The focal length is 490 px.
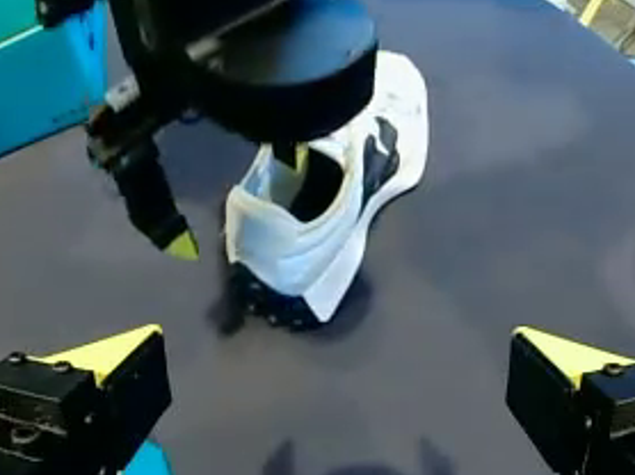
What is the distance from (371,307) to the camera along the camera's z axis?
0.371 metres

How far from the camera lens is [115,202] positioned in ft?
1.520

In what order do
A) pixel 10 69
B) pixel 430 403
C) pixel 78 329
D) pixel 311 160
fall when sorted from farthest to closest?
pixel 10 69 → pixel 78 329 → pixel 311 160 → pixel 430 403

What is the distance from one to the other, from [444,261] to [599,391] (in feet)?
1.045

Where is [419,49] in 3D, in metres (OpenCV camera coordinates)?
(0.125, -0.229, 0.552)

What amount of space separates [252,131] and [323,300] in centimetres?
21.5

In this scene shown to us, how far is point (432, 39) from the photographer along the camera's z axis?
0.560 meters

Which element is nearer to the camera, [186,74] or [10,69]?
[186,74]

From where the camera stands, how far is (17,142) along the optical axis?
1.720 ft

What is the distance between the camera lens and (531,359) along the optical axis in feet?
0.331

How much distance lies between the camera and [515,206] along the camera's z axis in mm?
405

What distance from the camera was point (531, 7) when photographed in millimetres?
590

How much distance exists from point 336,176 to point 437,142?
15.9cm

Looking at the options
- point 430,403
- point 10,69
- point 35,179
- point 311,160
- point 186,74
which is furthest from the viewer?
point 35,179

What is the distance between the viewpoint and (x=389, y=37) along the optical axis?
1.881 ft

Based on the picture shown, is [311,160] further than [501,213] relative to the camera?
No

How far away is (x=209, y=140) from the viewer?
0.499 meters

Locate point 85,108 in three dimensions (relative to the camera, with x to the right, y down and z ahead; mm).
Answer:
(-288, -148, 531)

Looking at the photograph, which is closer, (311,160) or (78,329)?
(311,160)

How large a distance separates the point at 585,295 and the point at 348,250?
0.197m

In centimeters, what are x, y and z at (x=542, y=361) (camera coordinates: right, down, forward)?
(4.8, 2.9, 9.5)

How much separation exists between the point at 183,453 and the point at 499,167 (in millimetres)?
367

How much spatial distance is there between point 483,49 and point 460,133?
16.0cm
